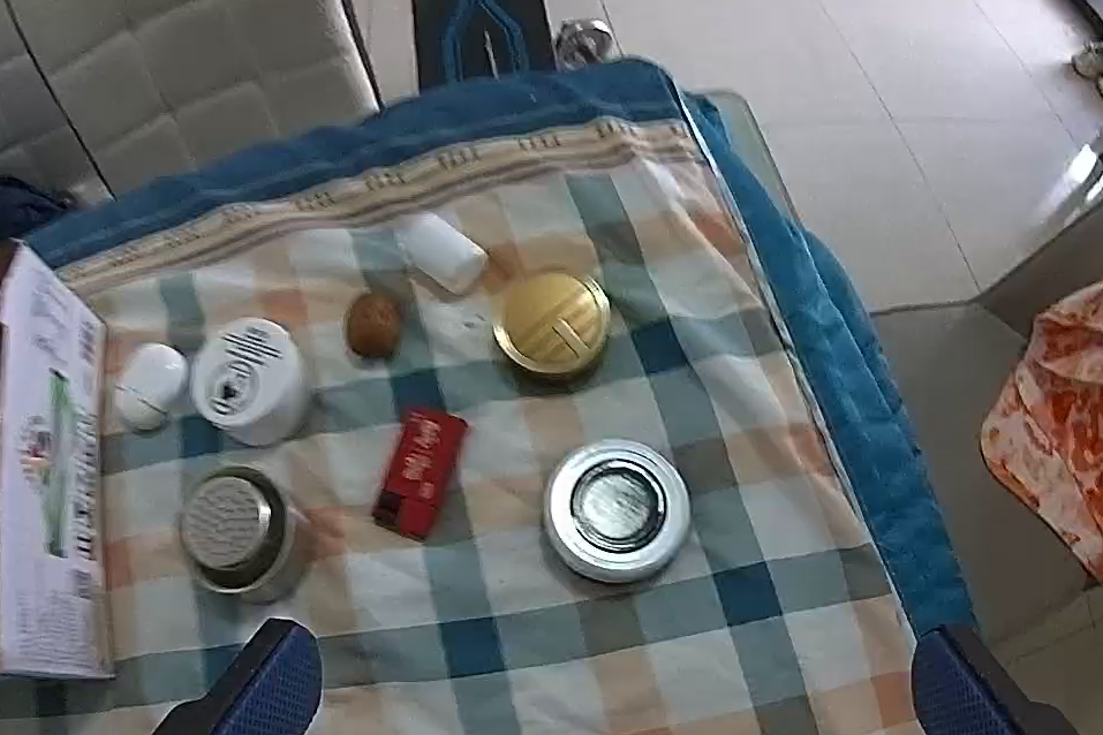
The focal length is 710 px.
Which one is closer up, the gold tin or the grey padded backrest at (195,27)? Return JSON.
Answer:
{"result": "gold tin"}
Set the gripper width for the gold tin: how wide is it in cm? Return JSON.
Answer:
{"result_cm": 6.2}
